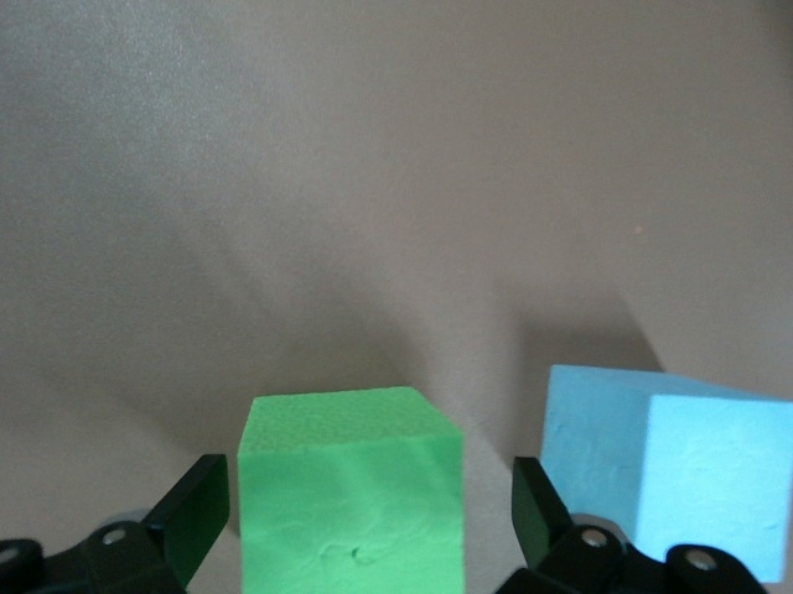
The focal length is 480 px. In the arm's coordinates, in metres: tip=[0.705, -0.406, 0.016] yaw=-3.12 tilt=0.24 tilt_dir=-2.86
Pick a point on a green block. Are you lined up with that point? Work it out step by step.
Green block: pixel (351, 475)
Where the gripper would land: (370, 483)
Offset right in the picture ≈ -0.012 m
Offset up in the picture ≈ 0.019 m
Picture right, in the arm's axes = (cos(yaw), sin(yaw)) = (cos(-3.12), sin(-3.12)) = (-1.000, -0.022)
Picture up, in the arm's axes = (-sin(yaw), cos(yaw)) = (0.022, -1.000)
Move = offset right × picture right + offset up × picture up = -0.012 × (-1.000, -0.022) + 0.019 × (0.022, -1.000) = (0.012, -0.019) m
Target = tip + move = (0.705, -0.406) + (0.012, -0.019) = (0.717, -0.425) m
Distance to move = √(0.012² + (-0.019)²) = 0.022 m
Lined up (within 0.02 m)? 0.022 ≥ 0.02, so no
